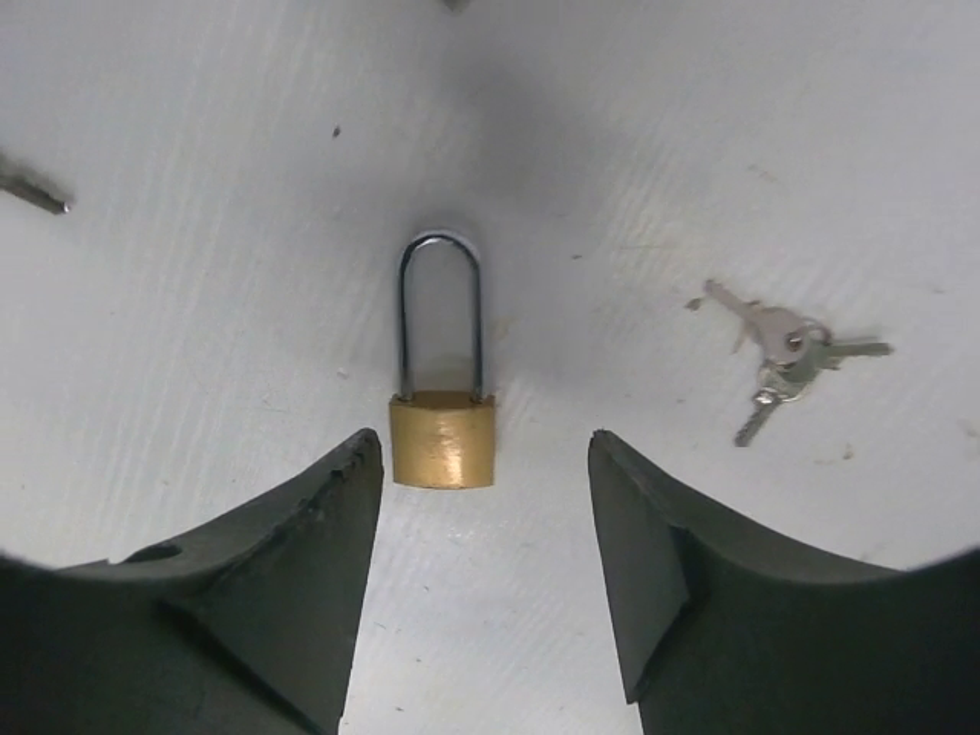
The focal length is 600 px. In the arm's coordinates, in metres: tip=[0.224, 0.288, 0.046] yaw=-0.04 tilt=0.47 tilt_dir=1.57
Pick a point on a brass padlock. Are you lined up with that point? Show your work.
Brass padlock: pixel (444, 429)
Where the gripper would land: (488, 403)
Offset right in the image ≈ -0.013 m
Offset up in the image ≈ -0.006 m
Image right, in the arm's axes = (cos(yaw), sin(yaw)) = (cos(-0.04), sin(-0.04)) = (0.999, -0.040)
Image up, in the arm's axes = (-sin(yaw), cos(yaw)) = (0.040, 0.999)
Move = offset right × image right + offset up × image up = -0.013 × (0.999, -0.040) + (-0.006) × (0.040, 0.999) = (-0.013, -0.005) m
New position = tip + move = (0.224, 0.288) + (-0.013, -0.005) = (0.211, 0.283) m
Distance to move = √((-0.013)² + (-0.005)²) = 0.014 m
Lined up (within 0.02 m)? 0.014 < 0.02, so yes
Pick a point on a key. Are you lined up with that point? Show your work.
Key: pixel (781, 329)
Where the gripper would land: (488, 403)
Offset right in the image ≈ 0.080 m
Offset up in the image ≈ 0.022 m
Image right, in the arm's axes = (cos(yaw), sin(yaw)) = (cos(-0.04), sin(-0.04)) = (0.999, -0.040)
Image up, in the arm's axes = (-sin(yaw), cos(yaw)) = (0.040, 0.999)
Move = offset right × image right + offset up × image up = 0.080 × (0.999, -0.040) + 0.022 × (0.040, 0.999) = (0.081, 0.019) m
New position = tip + move = (0.224, 0.288) + (0.081, 0.019) = (0.305, 0.307) m
Distance to move = √(0.081² + 0.019²) = 0.083 m
Lined up (within 0.02 m)? 0.083 ≥ 0.02, so no
